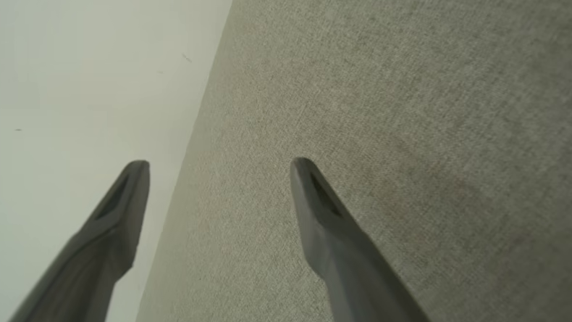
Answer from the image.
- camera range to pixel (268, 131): 22.4 cm
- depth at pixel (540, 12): 11.1 cm
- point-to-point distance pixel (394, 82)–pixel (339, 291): 9.8 cm
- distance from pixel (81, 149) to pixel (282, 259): 50.8 cm
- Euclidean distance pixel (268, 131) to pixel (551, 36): 14.4 cm
